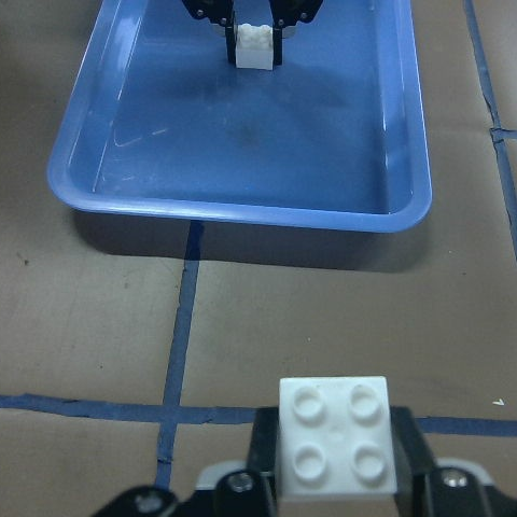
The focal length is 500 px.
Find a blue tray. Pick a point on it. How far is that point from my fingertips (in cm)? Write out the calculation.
Where the fingertips would meet: at (333, 438), depth ~ 16.0 cm
Blue tray: at (311, 142), depth ~ 40.4 cm
Forward = object depth - fingertip depth = 40.4 - 16.0 = 24.4 cm
Right of the fingertips ~ 0.1 cm
Down from the fingertips ~ -15.1 cm
Total distance = sqrt(forward**2 + right**2 + down**2) = sqrt(24.4**2 + 0.1**2 + (-15.1)**2) = 28.7 cm
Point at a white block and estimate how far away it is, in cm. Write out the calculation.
Location: (335, 433)
Opposite edges: (279, 439), (391, 437)
Size in the image = sqrt((391 - 279)**2 + (439 - 437)**2) = 112 px
Real size ~ 3.1 cm
Depth = focal length * real size / size in the image = 500 * 3.1 / 112 = 13.8 cm
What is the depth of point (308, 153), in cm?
39.8
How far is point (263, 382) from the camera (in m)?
0.309
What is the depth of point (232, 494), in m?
0.108
